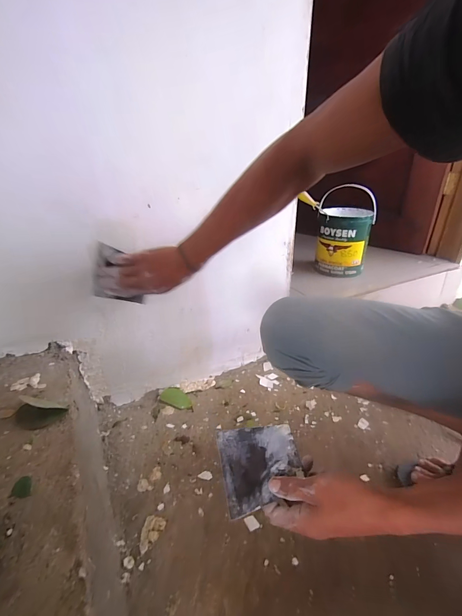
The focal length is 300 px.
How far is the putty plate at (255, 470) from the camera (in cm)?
37.3
